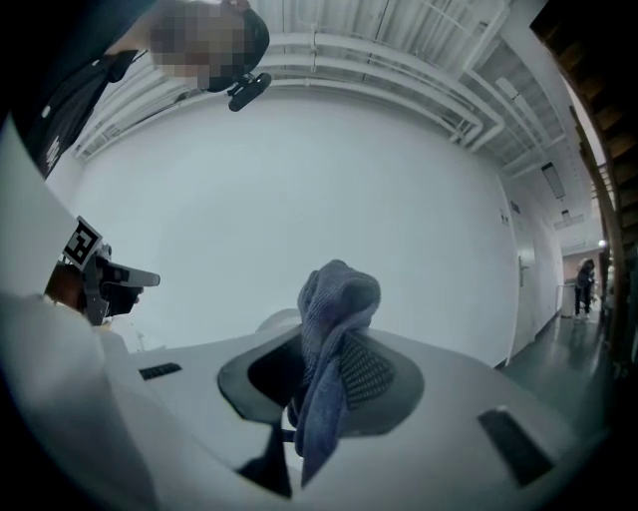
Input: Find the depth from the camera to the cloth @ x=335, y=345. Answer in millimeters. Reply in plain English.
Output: Roughly 88 mm.
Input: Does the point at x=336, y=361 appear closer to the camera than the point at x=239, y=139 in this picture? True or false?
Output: true
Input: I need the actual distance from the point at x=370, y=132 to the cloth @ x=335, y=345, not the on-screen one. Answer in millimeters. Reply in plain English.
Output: It's about 1277 mm.
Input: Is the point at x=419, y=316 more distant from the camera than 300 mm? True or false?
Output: true
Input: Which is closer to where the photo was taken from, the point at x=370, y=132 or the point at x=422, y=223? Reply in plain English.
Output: The point at x=422, y=223, I think.
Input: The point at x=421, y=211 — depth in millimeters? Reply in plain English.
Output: Roughly 791 mm.
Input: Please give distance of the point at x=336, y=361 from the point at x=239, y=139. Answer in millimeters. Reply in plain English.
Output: About 1228 mm, straight-line.
